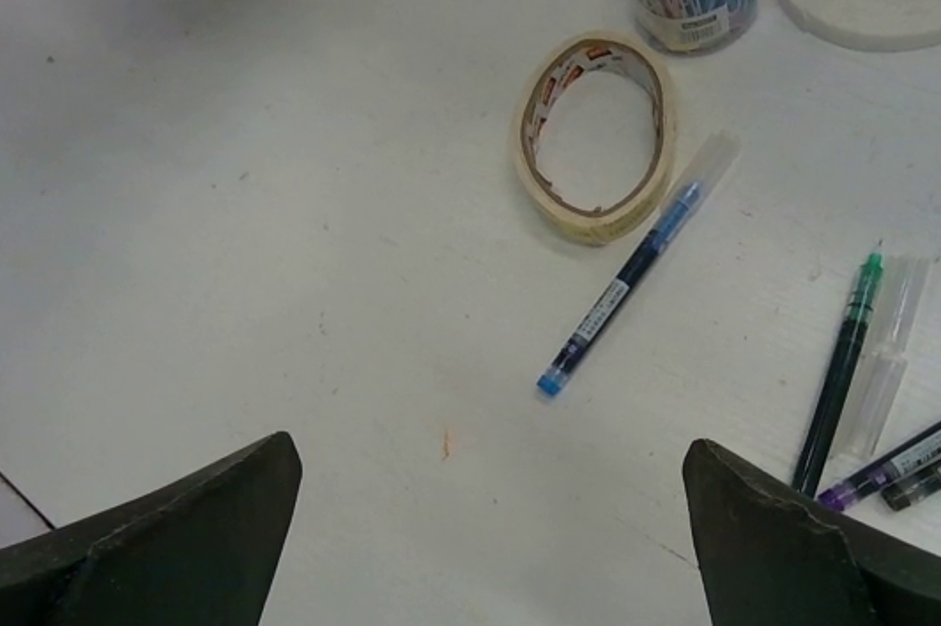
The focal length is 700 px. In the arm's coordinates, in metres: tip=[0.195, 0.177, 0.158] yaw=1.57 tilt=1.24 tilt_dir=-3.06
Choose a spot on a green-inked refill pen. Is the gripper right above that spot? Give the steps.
Green-inked refill pen: pixel (849, 343)
Going straight down, the gripper lands at: (592, 533)
Gap right in the picture: about 0.105 m
Gap up in the picture: about 0.069 m
Picture right, in the arm's axes = (cos(yaw), sin(yaw)) = (cos(1.57), sin(1.57)) = (0.001, 1.000)
Picture up, in the arm's axes = (-sin(yaw), cos(yaw)) = (-1.000, 0.001)
Move = gap right * picture right + gap up * picture up = 0.105 * (0.001, 1.000) + 0.069 * (-1.000, 0.001) = (-0.069, 0.105) m
Goal = tip + move = (0.195, 0.177) + (-0.069, 0.105) = (0.126, 0.282) m
Length of the move = sqrt((-0.069)^2 + 0.105^2) = 0.126 m
Lined up (within 0.02 m)? 0.126 >= 0.02, so no
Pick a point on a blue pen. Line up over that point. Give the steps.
Blue pen: pixel (717, 154)
Going straight down, the gripper lands at: (592, 533)
Gap right in the picture: about 0.064 m
Gap up in the picture: about 0.165 m
Picture right, in the arm's axes = (cos(yaw), sin(yaw)) = (cos(1.57), sin(1.57)) = (0.001, 1.000)
Picture up, in the arm's axes = (-sin(yaw), cos(yaw)) = (-1.000, 0.001)
Move = gap right * picture right + gap up * picture up = 0.064 * (0.001, 1.000) + 0.165 * (-1.000, 0.001) = (-0.165, 0.064) m
Goal = tip + move = (0.195, 0.177) + (-0.165, 0.064) = (0.030, 0.241) m
Length of the move = sqrt((-0.165)^2 + 0.064^2) = 0.177 m
Lined up before the move (within 0.02 m)? 0.177 >= 0.02, so no
